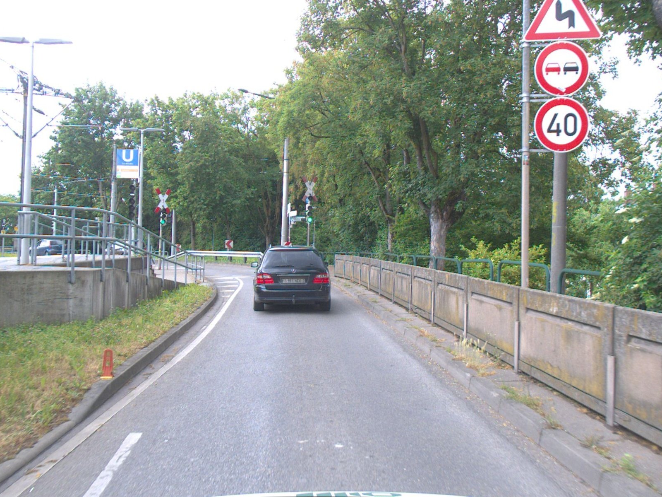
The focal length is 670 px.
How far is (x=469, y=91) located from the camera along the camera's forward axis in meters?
21.9

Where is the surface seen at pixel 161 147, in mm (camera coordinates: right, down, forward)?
(-12503, -7081, 48905)

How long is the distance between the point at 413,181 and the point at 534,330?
16881 millimetres

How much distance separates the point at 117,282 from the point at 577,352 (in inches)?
326

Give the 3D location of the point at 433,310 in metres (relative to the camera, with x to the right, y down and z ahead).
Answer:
(1.80, 1.04, 11.77)

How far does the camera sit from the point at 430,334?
1020cm

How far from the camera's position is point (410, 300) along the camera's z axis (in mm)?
14045

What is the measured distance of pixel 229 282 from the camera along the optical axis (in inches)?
1030

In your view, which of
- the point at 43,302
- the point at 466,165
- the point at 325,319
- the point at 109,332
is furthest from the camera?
the point at 466,165

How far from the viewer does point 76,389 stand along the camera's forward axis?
20.4 ft

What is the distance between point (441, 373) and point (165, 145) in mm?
44823

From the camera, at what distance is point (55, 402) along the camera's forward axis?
19.1 ft

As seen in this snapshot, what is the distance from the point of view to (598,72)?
22.9 ft

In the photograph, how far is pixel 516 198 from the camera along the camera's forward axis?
2115 centimetres

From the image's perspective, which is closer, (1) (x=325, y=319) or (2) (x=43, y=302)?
(2) (x=43, y=302)

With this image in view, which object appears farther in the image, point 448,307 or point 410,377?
point 448,307

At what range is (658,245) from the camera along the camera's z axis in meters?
9.20

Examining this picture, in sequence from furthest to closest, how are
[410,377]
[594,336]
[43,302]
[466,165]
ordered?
1. [466,165]
2. [43,302]
3. [410,377]
4. [594,336]

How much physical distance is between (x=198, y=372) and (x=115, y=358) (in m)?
1.21

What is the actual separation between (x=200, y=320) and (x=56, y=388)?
6.74m

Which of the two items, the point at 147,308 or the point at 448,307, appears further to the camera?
the point at 147,308

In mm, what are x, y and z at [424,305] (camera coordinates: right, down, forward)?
(1756, 1025, 12606)

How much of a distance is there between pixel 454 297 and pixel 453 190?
46.6 feet
